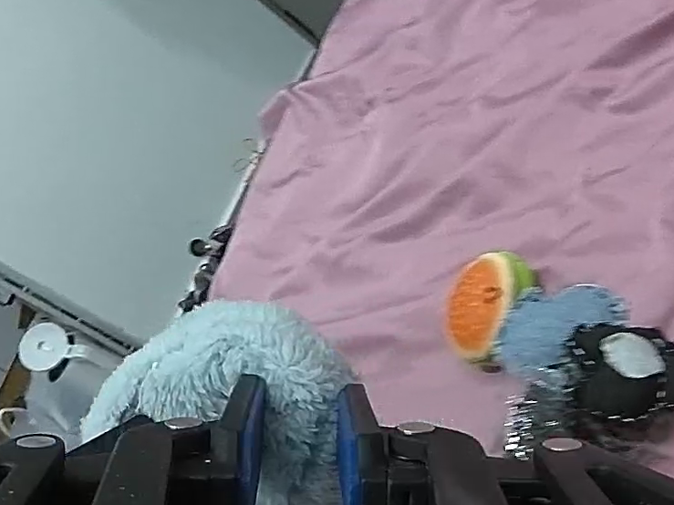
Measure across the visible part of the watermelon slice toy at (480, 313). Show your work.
Real span ≈ 5.8 cm
Endpoints: (459, 355), (511, 253)
Apparent span = √((511 - 459)² + (355 - 253)²) = 114 px
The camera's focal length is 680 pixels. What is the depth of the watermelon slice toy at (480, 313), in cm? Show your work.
Distance = focal length × real span / apparent span = 680 × 5.8 / 114 = 34.6 cm
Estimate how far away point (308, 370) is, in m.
0.142
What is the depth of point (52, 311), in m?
1.675
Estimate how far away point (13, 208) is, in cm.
136.2
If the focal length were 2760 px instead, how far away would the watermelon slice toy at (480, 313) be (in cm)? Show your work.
Distance = focal length × real span / apparent span = 2760 × 5.8 / 114 = 140.4 cm
